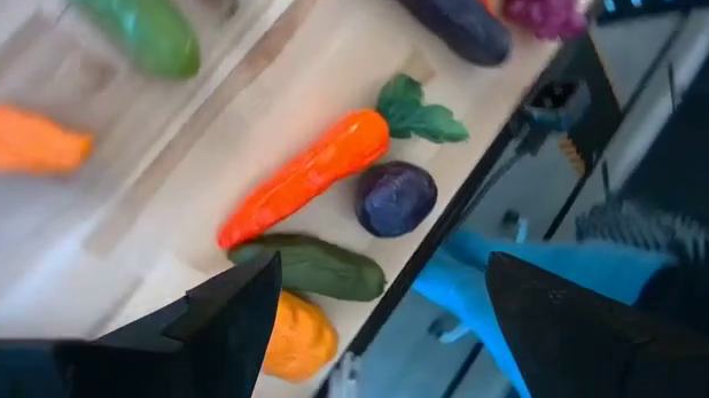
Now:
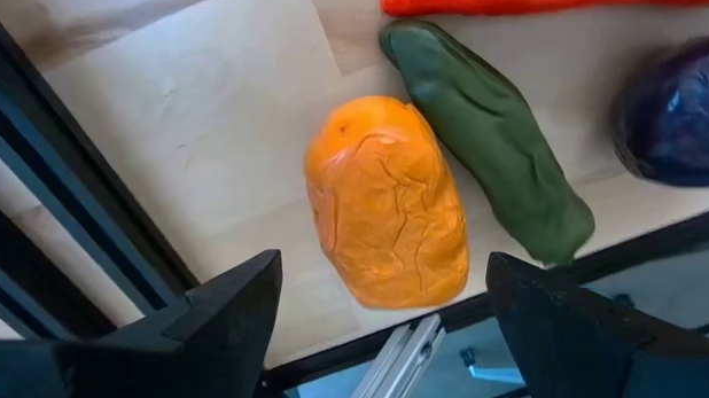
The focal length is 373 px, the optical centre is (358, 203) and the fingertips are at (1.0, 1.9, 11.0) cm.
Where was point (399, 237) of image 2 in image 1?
[291, 347]
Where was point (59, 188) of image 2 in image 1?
out of view
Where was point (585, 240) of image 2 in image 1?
[384, 277]
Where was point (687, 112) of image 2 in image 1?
[376, 208]
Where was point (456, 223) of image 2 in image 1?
[312, 323]
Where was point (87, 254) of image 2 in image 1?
out of view
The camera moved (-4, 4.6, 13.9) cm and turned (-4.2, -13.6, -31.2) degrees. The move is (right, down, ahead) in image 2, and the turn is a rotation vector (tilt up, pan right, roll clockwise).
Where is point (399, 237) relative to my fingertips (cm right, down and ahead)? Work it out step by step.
Match in image 1: (291, 347)
Lens distortion: small
With the camera's turn undone = (291, 347) rotated by (4.2, 13.6, 31.2) degrees = (322, 284)
Parallax in x = 322 - 399 = -77 px
Pixels from centre = 322 - 358 = -36 px
Depth = (focal length * move right - pixels from centre * move ahead) / parallax = (373 * (-4) - (-36) * 13.9) / (-77) = (-1492 - (-500.4)) / (-77) = -991.6 / (-77) = 12.9 cm
Right of the camera = (x - centre x) * depth / focal length = (399 - 358) * 12.9 / 373 = 1.4 cm
Down from the camera = (y - centre y) * depth / focal length = (237 - 203) * 12.9 / 373 = 1.2 cm
Offset = (right, down, depth) - fingertips = (1.4, 1.2, 12.9) - (1.0, 1.9, 11.0) = (0.4, -0.7, 1.9) cm
If I closed now, would that point be between the fingertips? no
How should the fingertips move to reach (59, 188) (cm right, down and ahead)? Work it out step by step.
Match in image 1: out of view, so can't triangulate
Estimated depth ≈ 14.7 cm
Right of the camera ≈ -12.0 cm
Down from the camera ≈ -0.6 cm
Offset = (right, down, depth) - fingertips = (-12.0, -0.6, 14.7) - (1.0, 1.9, 11.0) = (-13.0, -2.5, 3.7) cm
If I closed now, would that point be between the fingertips? no
